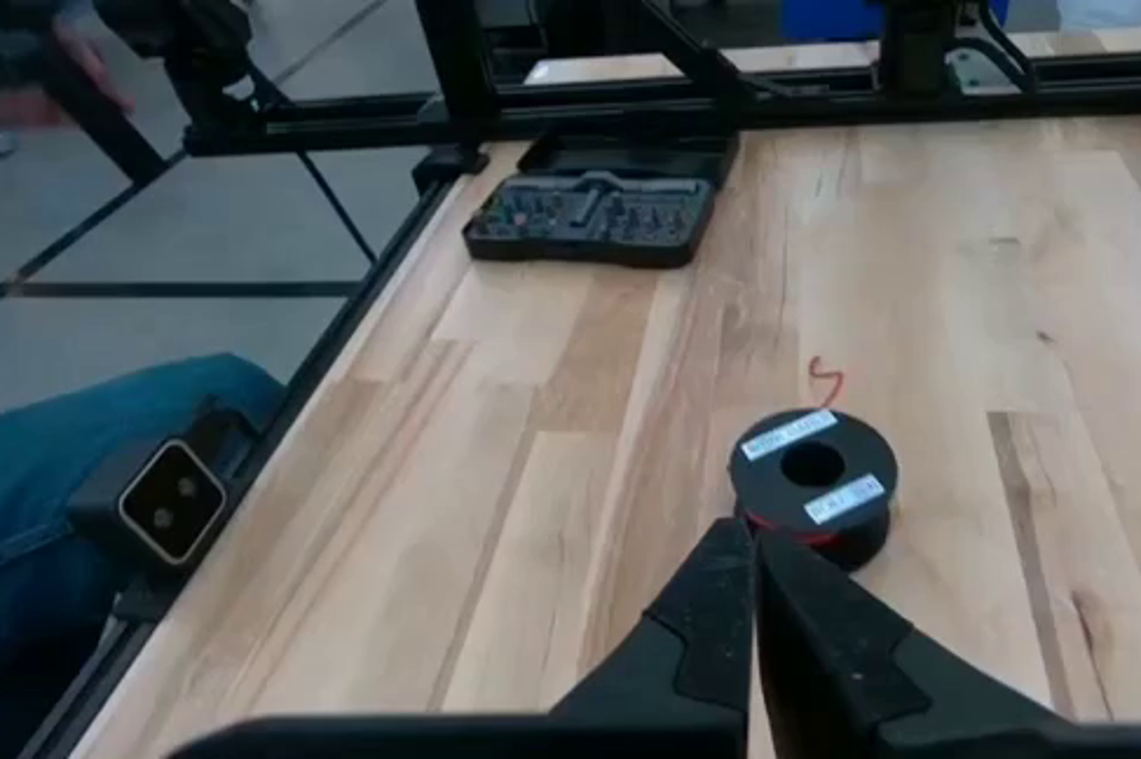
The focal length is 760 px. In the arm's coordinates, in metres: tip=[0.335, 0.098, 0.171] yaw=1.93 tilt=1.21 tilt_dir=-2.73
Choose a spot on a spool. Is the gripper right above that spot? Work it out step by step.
Spool: pixel (811, 467)
Going straight down, the gripper lands: below the image
Gap right in the image ≈ 0.024 m
Gap up in the image ≈ 0.157 m
Image right, in the arm's axes = (cos(yaw), sin(yaw)) = (cos(1.93), sin(1.93)) = (-0.352, 0.936)
Image up, in the arm's axes = (-sin(yaw), cos(yaw)) = (-0.936, -0.352)
Move = gap right × image right + gap up × image up = 0.024 × (-0.352, 0.936) + 0.157 × (-0.936, -0.352) = (-0.155, -0.033) m
Goal = tip + move = (0.335, 0.098) + (-0.155, -0.033) = (0.180, 0.065) m
Distance to move = √((-0.155)² + (-0.033)²) = 0.158 m
Lined up (within 0.02 m)? 0.158 ≥ 0.02, so no
